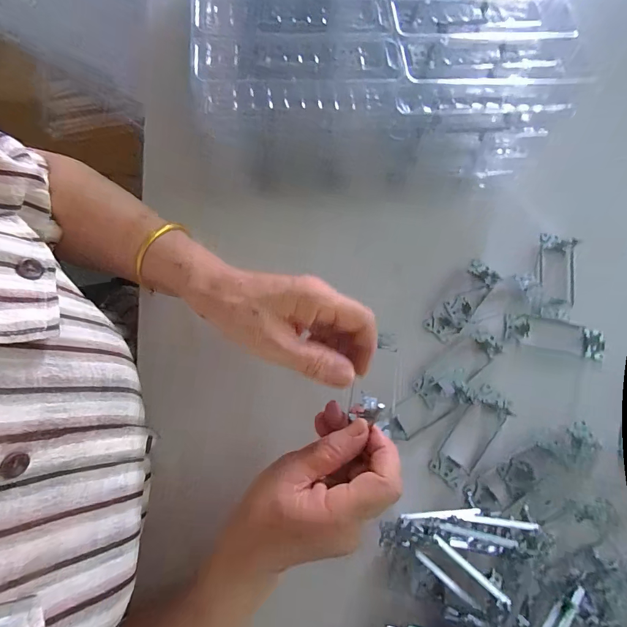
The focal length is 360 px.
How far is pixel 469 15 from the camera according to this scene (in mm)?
351

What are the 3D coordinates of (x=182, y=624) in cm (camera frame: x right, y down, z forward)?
(-9.0, 21.3, 24.6)

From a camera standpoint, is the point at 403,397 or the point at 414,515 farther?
the point at 403,397

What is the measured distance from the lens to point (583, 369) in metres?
0.371

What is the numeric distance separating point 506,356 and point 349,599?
10.68 inches

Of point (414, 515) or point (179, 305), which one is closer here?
point (414, 515)

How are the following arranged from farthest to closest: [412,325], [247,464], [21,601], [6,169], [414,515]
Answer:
1. [412,325]
2. [247,464]
3. [414,515]
4. [6,169]
5. [21,601]

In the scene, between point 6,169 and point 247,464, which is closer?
point 6,169

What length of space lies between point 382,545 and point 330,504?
0.133 m

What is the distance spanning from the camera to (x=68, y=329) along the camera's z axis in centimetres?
21.8

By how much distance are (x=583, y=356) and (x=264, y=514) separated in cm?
35.2

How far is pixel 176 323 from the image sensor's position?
0.366 m

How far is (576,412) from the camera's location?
0.359 meters

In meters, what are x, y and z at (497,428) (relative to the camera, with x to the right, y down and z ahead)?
(0.182, 0.114, 0.355)

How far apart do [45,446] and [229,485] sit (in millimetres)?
182

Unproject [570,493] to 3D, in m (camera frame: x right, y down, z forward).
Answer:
(0.238, 0.167, 0.333)

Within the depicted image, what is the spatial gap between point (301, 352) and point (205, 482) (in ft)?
0.580

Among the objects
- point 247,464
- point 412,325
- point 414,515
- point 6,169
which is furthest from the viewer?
point 412,325

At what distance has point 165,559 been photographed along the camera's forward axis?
29.1cm

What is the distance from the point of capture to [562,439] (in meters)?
0.350

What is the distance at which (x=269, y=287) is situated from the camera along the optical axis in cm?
25.9

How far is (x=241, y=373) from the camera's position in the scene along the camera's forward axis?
38.0cm

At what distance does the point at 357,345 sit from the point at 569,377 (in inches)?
9.79
